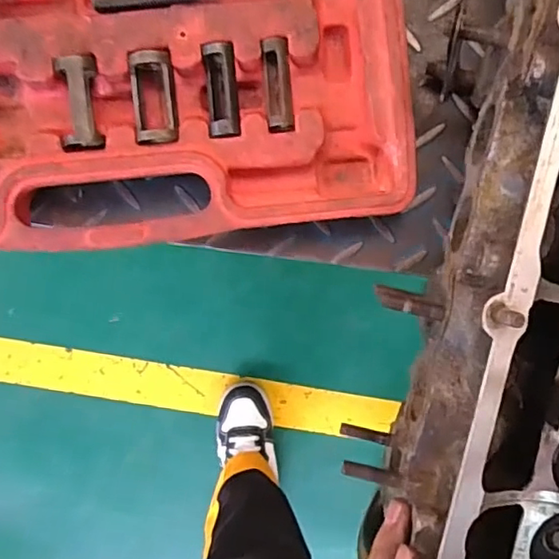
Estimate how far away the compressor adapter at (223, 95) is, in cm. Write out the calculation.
Edge pixels: (216, 41), (225, 137)
Real span ≈ 5.4 cm
Span in the image = √((225 - 216)² + (137 - 41)²) = 96 px
Focal length ≈ 570 px
Depth = focal length · real span / span in the image = 570 · 5.4 / 96 = 32.1 cm
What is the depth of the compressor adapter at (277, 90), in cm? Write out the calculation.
Edge pixels: (273, 36), (282, 132)
Real span ≈ 5.5 cm
Span in the image = √((282 - 273)² + (132 - 36)²) = 96 px
Depth = focal length · real span / span in the image = 570 · 5.5 / 96 = 32.7 cm
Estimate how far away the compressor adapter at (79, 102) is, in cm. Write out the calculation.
Edge pixels: (73, 55), (83, 149)
Real span ≈ 5.3 cm
Span in the image = √((83 - 73)² + (149 - 55)²) = 95 px
Depth = focal length · real span / span in the image = 570 · 5.3 / 95 = 31.8 cm
